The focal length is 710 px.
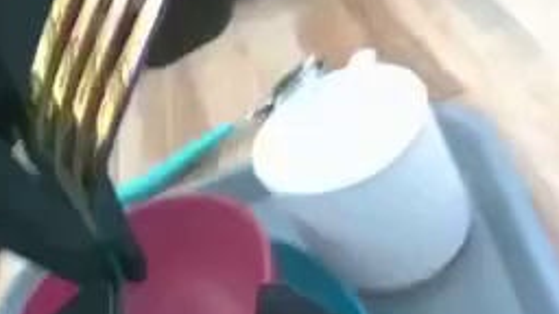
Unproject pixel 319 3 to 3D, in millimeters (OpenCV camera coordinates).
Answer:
(31, -133, 645)

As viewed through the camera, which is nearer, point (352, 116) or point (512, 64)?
point (352, 116)

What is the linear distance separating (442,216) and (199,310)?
0.442ft

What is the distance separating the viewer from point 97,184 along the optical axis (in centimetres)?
15.5

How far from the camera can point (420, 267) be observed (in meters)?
0.37

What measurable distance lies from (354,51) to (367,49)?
0.01m

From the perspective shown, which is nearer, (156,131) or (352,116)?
(352,116)

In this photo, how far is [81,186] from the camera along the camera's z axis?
152 millimetres

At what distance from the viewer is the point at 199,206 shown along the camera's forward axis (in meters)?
0.38

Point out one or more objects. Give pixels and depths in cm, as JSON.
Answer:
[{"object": "white cup", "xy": [354, 195], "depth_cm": 33.0}]

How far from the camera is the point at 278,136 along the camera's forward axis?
0.38 meters

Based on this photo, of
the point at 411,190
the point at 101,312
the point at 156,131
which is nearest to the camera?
the point at 101,312

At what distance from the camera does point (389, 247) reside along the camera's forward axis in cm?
34.8

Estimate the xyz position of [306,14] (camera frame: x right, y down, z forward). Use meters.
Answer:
(0.020, -0.123, 0.642)

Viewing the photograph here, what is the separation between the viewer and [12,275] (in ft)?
1.82

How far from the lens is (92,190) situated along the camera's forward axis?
15.4cm

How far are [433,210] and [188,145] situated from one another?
0.888 feet

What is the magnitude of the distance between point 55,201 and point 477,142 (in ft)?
1.02
